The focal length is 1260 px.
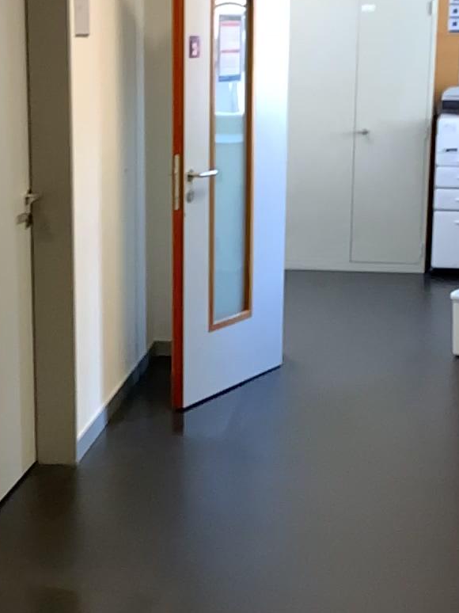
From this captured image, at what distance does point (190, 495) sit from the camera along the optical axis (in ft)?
14.4

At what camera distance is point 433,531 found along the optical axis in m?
4.07

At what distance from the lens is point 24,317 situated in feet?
14.8

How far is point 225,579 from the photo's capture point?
12.2ft

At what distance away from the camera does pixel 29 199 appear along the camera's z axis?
4.50m

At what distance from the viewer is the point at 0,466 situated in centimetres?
442

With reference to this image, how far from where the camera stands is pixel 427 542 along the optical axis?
3.98 meters
